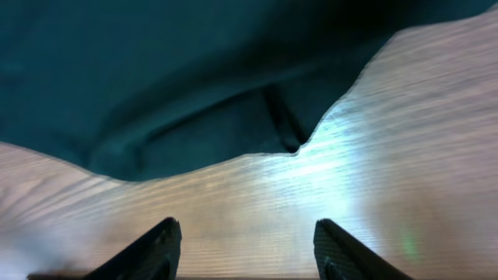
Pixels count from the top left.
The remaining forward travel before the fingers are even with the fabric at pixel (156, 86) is 3.7 inches.
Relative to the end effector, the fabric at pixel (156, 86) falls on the left.
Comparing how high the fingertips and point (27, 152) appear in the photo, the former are lower.
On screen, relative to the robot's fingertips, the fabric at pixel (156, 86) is higher.
